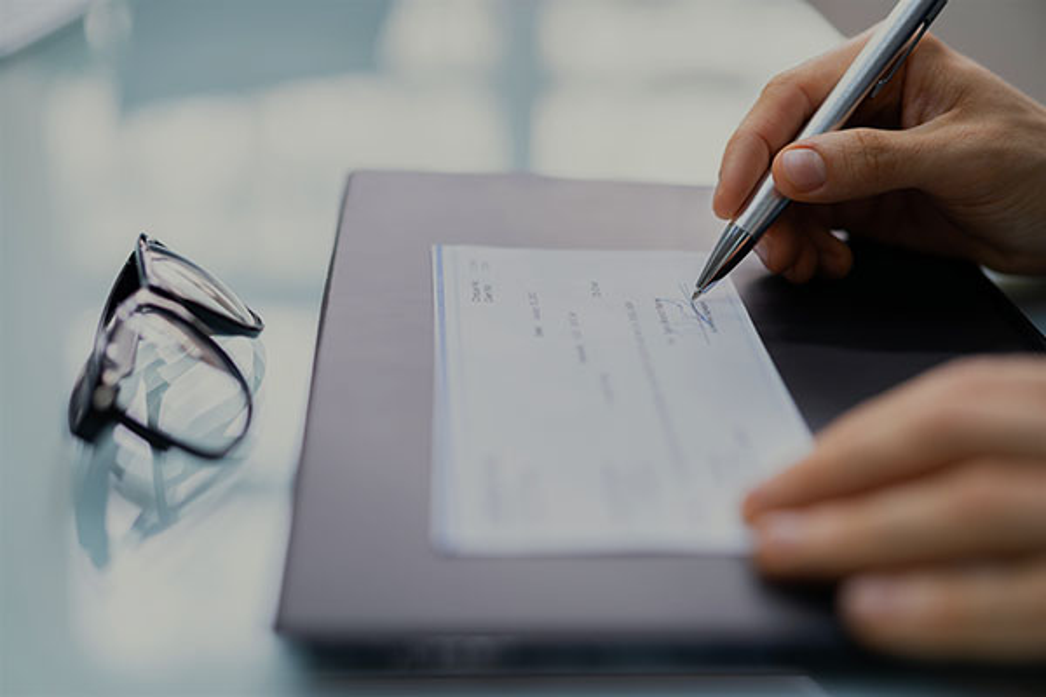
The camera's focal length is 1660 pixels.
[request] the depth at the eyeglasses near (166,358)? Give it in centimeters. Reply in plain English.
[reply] The depth of the eyeglasses near (166,358) is 47.1 cm.
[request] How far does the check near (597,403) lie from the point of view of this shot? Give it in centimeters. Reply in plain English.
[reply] The range from the camera to the check near (597,403) is 43.2 cm.
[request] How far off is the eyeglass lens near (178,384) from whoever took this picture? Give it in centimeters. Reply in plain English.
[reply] In this image, the depth of the eyeglass lens near (178,384) is roughly 46.4 cm.
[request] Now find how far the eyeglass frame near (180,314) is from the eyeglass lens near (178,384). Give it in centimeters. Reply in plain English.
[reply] The Euclidean distance from the eyeglass lens near (178,384) to the eyeglass frame near (180,314) measures 2.2 cm.
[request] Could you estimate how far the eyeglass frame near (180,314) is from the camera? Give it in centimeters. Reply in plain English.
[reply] The range from the camera to the eyeglass frame near (180,314) is 45.3 cm.
